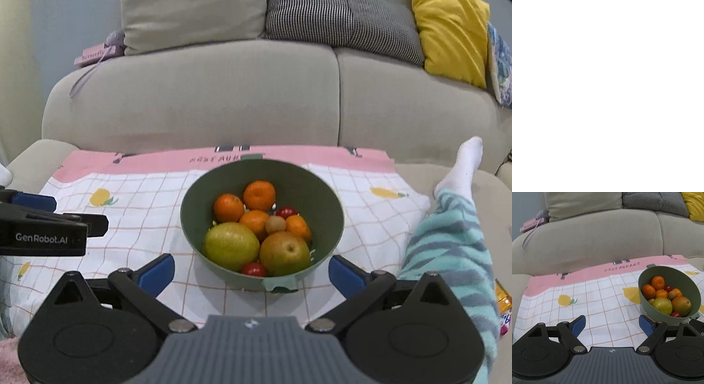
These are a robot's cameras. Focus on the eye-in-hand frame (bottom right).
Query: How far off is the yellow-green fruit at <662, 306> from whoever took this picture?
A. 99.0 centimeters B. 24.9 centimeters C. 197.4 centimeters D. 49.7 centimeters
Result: B
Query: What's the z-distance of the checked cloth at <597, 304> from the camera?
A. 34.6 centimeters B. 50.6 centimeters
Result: A
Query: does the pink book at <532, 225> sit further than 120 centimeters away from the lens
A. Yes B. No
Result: B
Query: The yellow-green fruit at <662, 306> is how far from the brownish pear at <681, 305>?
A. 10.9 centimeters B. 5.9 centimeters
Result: B
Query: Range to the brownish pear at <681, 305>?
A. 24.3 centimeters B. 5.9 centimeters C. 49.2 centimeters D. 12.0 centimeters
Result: A
